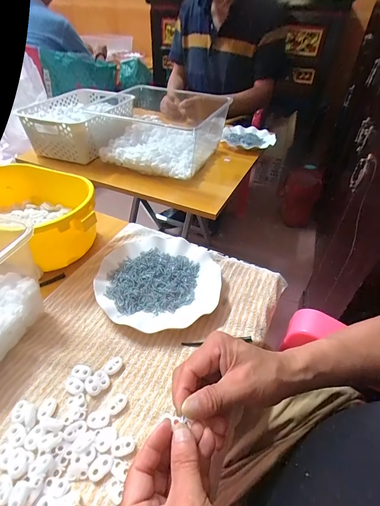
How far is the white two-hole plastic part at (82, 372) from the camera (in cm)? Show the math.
Edge pixels: (72, 368), (90, 375)
Physical size: about 2.3 cm
Size in the image = sqrt((90 - 72)^2 + (375 - 368)^2) = 19 px
Focal length: about 280 px
Distance from the camera = focal length * physical size / size in the image = 280 * 2.3 / 19 = 33.9 cm
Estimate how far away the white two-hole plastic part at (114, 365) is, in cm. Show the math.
Edge pixels: (105, 372), (122, 359)
Physical size: about 2.6 cm
Size in the image = sqrt((122 - 105)^2 + (372 - 359)^2) = 21 px
Distance from the camera = focal length * physical size / size in the image = 280 * 2.6 / 21 = 34.7 cm
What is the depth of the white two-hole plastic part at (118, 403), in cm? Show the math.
Edge pixels: (108, 413), (126, 395)
Physical size: about 2.7 cm
Size in the image = sqrt((126 - 108)^2 + (413 - 395)^2) = 25 px
Distance from the camera = focal length * physical size / size in the image = 280 * 2.7 / 25 = 30.2 cm
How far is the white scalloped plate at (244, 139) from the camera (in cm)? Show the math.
Edge pixels: (222, 133), (275, 142)
Physical size: about 17.2 cm
Size in the image = sqrt((275 - 222)^2 + (142 - 133)^2) = 54 px
Distance from the camera = focal length * physical size / size in the image = 280 * 17.2 / 54 = 89.2 cm
